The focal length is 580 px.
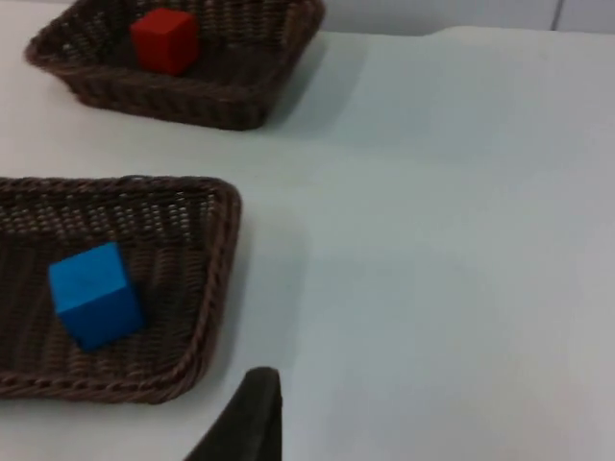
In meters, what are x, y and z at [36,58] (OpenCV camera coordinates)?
(-0.277, -0.195, 0.610)

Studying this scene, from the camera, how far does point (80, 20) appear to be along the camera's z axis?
2.213 feet

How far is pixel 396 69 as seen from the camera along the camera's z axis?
2.191ft

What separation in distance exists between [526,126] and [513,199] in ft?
0.346

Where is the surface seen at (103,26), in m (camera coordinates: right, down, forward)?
(-0.241, -0.263, 0.704)

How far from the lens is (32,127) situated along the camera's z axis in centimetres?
65.2

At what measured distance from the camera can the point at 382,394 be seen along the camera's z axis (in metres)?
0.414

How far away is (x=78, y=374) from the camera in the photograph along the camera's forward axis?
1.413 ft

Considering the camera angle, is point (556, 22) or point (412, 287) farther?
point (556, 22)

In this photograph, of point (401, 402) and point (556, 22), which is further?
point (556, 22)

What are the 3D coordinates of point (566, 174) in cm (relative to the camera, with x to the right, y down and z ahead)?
(23.8, -6.7, 53.9)

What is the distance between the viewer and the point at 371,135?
1.959ft

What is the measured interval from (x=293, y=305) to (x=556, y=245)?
0.223 meters

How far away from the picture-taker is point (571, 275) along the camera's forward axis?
1.532 ft

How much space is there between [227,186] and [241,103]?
126mm

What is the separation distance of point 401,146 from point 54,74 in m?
0.362

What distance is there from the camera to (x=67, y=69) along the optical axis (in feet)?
1.954

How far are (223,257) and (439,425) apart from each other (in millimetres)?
190

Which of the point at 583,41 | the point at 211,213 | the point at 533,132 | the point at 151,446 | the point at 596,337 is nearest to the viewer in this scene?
the point at 151,446

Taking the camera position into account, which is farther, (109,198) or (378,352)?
(109,198)

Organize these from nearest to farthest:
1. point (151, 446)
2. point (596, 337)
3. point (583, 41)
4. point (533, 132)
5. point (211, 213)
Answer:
point (151, 446)
point (596, 337)
point (211, 213)
point (533, 132)
point (583, 41)

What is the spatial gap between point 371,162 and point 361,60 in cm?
17.8

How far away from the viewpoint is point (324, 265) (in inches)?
19.40
